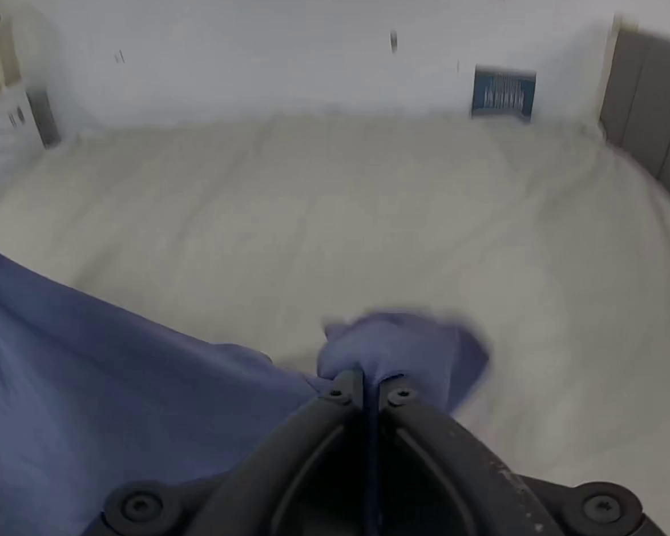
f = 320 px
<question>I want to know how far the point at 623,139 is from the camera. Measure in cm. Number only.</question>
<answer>48.1</answer>
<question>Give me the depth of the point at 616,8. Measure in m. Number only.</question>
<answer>0.431</answer>
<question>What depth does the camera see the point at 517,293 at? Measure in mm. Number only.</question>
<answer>292</answer>
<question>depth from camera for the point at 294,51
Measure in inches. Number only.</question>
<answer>30.4</answer>
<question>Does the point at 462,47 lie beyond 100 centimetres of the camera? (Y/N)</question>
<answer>N</answer>
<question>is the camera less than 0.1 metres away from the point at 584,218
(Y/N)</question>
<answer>N</answer>
